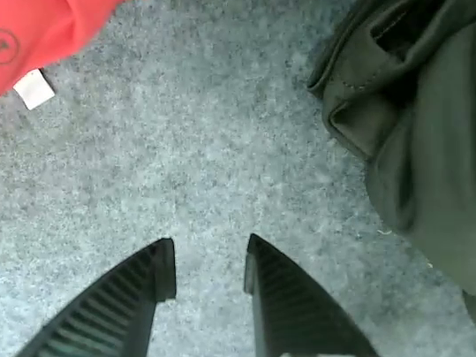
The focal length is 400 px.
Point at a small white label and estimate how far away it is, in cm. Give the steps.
Location: (34, 89)
Opposite edges: (21, 98), (46, 81)
Size in the image = √((46 − 21)² + (98 − 81)²) = 30 px
Physical size ≈ 1.4 cm
Depth = focal length × physical size ÷ size in the image = 400 × 1.4 ÷ 30 = 18.7 cm
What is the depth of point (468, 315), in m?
0.222
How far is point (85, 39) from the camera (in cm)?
13.8
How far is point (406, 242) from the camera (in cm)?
20.5
